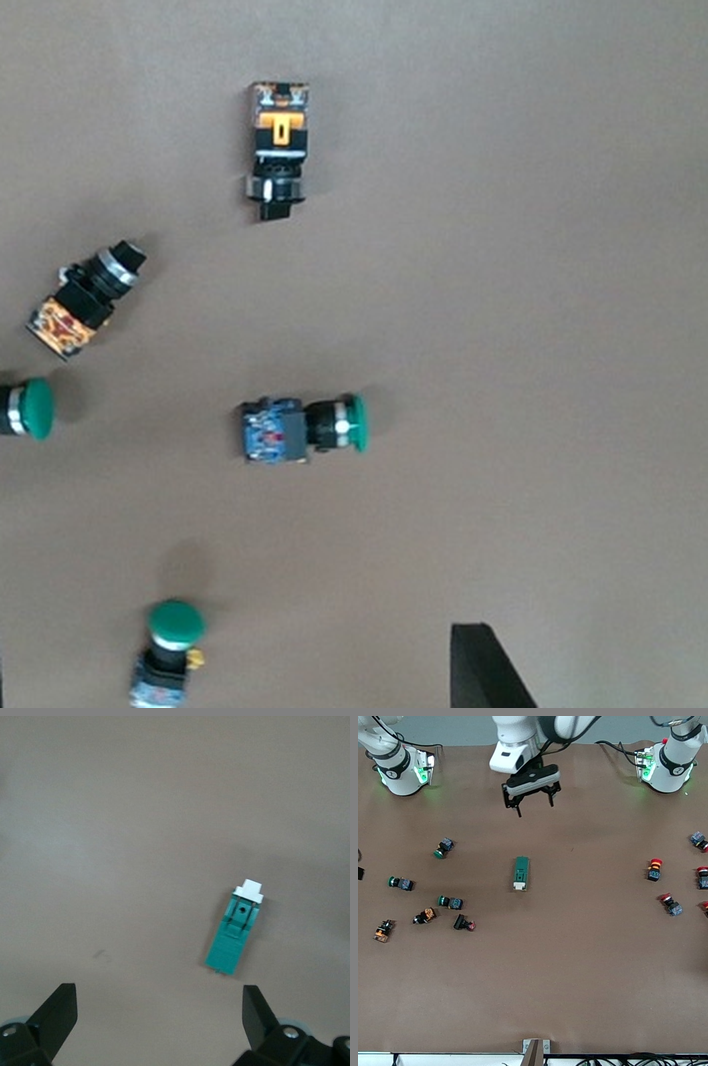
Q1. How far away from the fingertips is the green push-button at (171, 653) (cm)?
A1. 39.3

